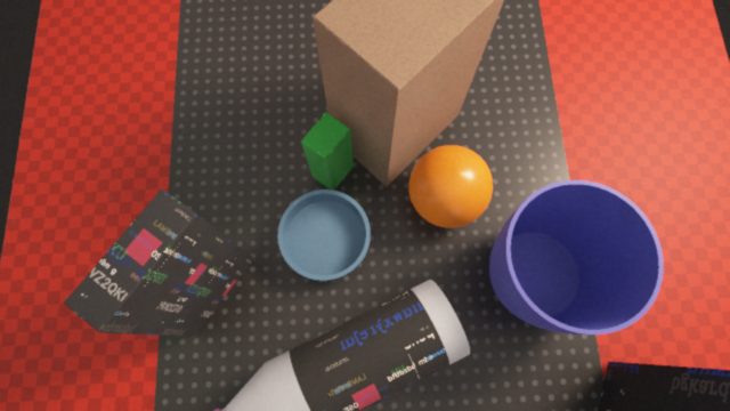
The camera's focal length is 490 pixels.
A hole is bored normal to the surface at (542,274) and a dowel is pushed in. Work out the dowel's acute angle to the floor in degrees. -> 90
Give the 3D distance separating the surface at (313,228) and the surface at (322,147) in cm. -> 8
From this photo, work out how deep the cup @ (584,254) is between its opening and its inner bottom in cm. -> 8
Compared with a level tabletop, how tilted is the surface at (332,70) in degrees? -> 90
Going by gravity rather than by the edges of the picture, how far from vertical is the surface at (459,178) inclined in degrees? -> 82
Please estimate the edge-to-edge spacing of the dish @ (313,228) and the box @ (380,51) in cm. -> 3
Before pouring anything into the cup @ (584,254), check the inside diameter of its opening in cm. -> 8
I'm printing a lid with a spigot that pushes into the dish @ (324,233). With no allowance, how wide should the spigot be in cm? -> 6
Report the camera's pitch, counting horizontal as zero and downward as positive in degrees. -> 74
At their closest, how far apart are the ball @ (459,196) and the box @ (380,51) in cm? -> 1
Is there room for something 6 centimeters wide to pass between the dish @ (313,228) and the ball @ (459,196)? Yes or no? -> no
